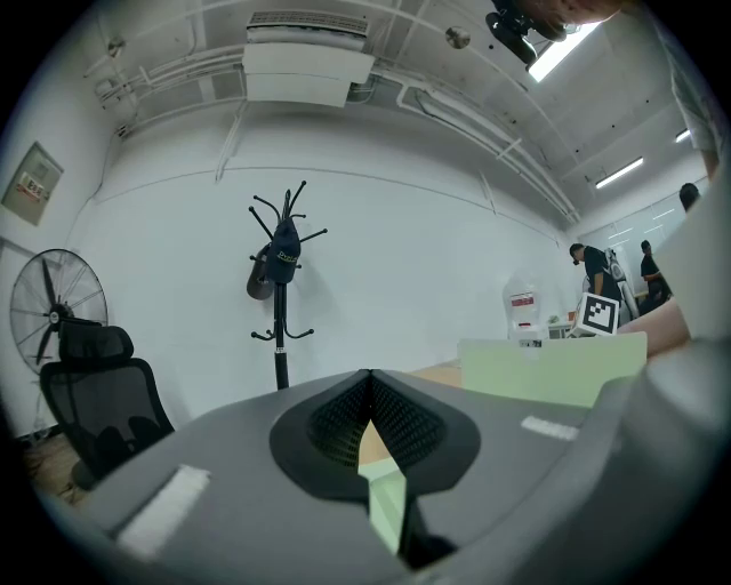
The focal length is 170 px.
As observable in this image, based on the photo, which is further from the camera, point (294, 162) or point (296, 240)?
point (294, 162)

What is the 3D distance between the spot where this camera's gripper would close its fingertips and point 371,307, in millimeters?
841

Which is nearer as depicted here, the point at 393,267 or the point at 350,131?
the point at 393,267

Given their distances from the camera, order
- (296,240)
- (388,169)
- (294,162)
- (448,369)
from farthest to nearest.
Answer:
(388,169)
(294,162)
(448,369)
(296,240)

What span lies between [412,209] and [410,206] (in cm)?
3.2

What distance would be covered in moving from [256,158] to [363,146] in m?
0.87

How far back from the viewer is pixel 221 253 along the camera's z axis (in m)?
0.76

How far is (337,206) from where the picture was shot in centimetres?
102.4

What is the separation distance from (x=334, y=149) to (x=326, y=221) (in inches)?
28.25

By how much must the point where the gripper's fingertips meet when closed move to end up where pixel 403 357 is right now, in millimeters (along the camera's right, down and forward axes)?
(199, 347, 831)

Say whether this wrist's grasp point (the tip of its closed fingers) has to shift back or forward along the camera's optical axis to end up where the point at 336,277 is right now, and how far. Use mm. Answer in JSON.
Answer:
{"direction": "forward", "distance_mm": 818}

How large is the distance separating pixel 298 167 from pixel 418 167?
104.6 centimetres

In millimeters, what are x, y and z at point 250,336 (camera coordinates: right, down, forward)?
(-576, 240, 734)

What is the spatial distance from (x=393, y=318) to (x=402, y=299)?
0.13 metres

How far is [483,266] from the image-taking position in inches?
51.58

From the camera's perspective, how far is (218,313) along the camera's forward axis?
702 millimetres

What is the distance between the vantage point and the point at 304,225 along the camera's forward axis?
3.065 ft

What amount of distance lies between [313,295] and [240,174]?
984 millimetres

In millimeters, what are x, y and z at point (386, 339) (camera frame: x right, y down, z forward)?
(105, 292, 933)

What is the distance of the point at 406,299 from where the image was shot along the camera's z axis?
102.0 cm

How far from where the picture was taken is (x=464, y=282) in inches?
47.09

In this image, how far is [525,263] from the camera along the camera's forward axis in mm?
1605

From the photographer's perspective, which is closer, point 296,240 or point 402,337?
point 296,240

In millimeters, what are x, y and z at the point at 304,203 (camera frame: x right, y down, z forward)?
(-390, -516, 962)

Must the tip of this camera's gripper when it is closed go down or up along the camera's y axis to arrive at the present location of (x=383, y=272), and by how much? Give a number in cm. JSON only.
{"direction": "up", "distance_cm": 14.5}

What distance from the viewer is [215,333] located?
0.68 m

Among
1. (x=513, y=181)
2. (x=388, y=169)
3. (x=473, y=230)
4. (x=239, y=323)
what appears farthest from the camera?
(x=513, y=181)
